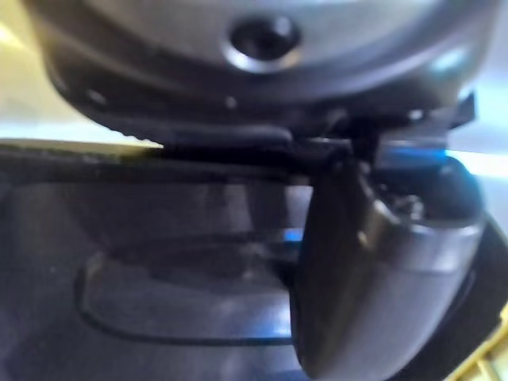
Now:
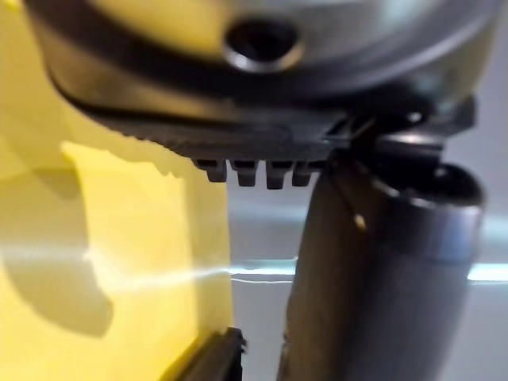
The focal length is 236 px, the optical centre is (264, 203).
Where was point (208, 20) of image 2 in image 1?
moved
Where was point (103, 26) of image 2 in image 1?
on the gripper
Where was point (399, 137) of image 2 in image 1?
moved
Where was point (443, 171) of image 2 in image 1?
on the gripper
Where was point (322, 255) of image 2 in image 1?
on the gripper
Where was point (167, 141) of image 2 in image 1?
on the gripper
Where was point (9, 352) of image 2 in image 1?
out of view
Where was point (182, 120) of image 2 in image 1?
on the gripper
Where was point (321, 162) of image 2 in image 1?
on the gripper
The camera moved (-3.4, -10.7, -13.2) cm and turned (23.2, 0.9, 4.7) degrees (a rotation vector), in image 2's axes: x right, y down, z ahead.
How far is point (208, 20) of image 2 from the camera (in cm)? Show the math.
Match in image 1: it moved, so can't triangulate
Depth by eye ~ 3.8 cm
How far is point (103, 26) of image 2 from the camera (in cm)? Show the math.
Match in image 1: it moves with the camera, so can't triangulate
Depth by eye ~ 3.9 cm
